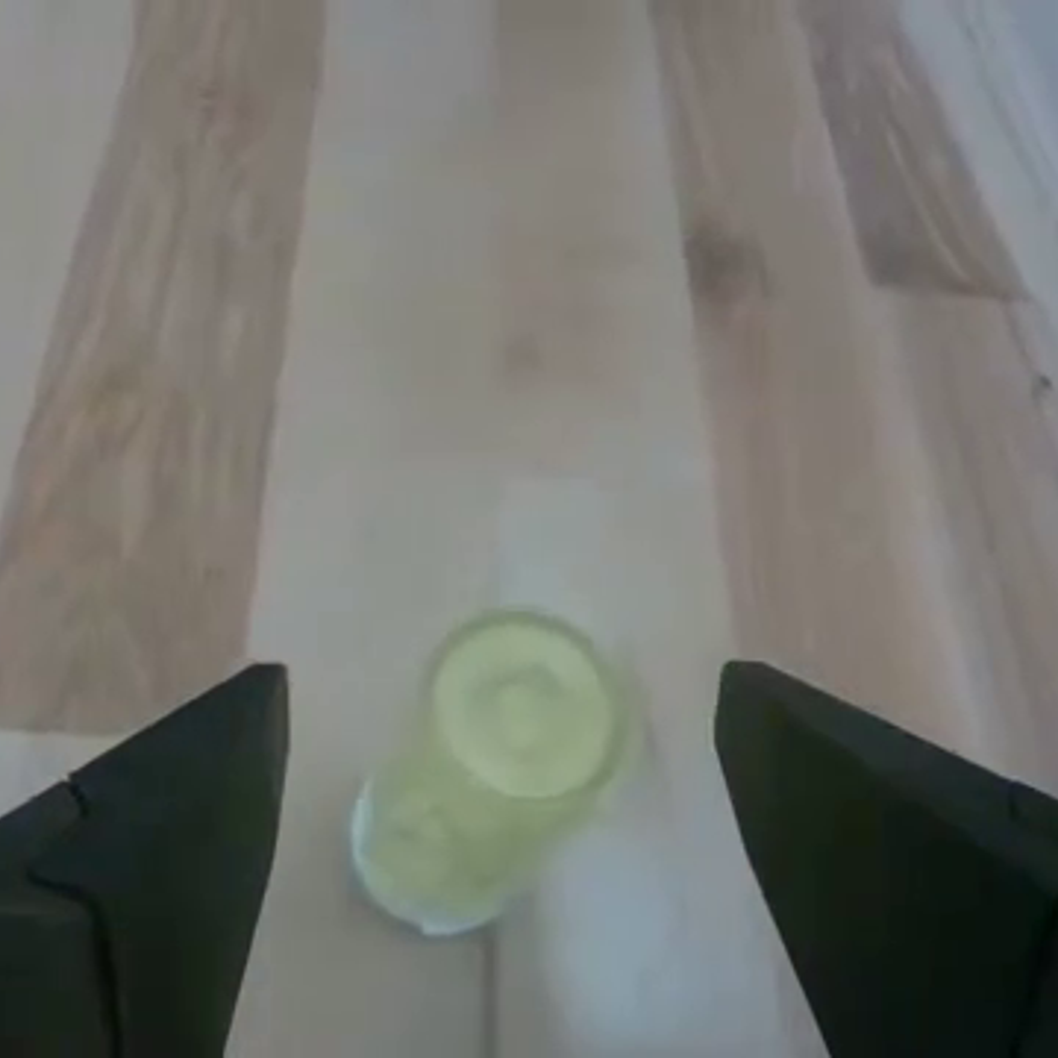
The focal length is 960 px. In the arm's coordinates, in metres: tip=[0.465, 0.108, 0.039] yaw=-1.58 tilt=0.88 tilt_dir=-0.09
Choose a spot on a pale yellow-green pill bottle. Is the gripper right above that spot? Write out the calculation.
Pale yellow-green pill bottle: at (492, 780)
Where the gripper would land: (506, 695)
Offset right in the picture ≈ -0.004 m
Offset up in the picture ≈ -0.011 m
Picture right, in the arm's axes = (cos(yaw), sin(yaw)) = (cos(-1.58), sin(-1.58)) = (-0.009, -1.000)
Picture up, in the arm's axes = (-sin(yaw), cos(yaw)) = (1.000, -0.009)
Move = offset right * picture right + offset up * picture up = -0.004 * (-0.009, -1.000) + (-0.011) * (1.000, -0.009) = (-0.011, 0.004) m
Goal = tip + move = (0.465, 0.108) + (-0.011, 0.004) = (0.454, 0.112) m
Length of the move = sqrt((-0.011)^2 + 0.004^2) = 0.012 m
Lined up (within 0.02 m)? 0.012 < 0.02, so yes
